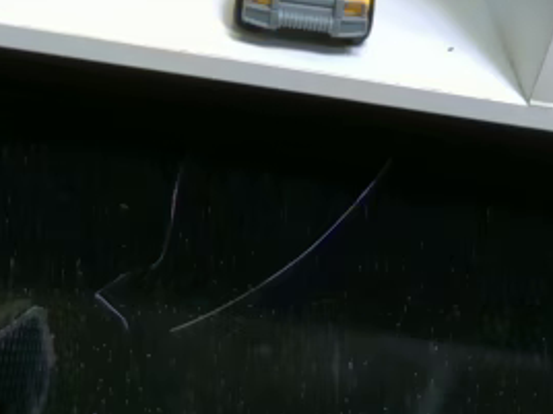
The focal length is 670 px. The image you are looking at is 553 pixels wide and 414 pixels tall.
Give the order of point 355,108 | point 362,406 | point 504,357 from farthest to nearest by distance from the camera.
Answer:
point 355,108 > point 504,357 > point 362,406

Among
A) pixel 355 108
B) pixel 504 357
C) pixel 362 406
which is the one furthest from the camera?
pixel 355 108

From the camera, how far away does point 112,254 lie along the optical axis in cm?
32.2

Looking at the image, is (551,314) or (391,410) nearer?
(391,410)

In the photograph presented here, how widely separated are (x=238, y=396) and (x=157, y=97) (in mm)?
220

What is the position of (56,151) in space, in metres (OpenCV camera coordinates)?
(-0.120, -0.031, 0.376)

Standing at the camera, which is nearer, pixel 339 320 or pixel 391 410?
pixel 391 410

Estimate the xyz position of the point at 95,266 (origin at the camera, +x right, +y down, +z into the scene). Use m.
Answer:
(-0.081, 0.026, 0.315)

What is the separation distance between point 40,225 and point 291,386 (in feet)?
0.48

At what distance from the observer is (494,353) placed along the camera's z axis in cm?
29.7

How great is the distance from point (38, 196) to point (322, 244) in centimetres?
14.5

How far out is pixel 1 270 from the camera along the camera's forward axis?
1.009 ft

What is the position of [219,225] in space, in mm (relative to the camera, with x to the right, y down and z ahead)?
(-28, 9, 343)

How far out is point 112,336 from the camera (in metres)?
0.28

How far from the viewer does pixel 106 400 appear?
0.864 feet

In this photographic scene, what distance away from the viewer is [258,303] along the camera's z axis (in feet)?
1.00

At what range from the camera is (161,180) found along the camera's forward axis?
366mm

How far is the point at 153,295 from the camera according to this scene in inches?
12.00

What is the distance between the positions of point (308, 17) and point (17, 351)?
0.23 m

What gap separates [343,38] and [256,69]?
1.94 inches

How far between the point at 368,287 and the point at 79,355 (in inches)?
5.13

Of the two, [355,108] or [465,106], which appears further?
[355,108]

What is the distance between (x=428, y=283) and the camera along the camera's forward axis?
327 millimetres
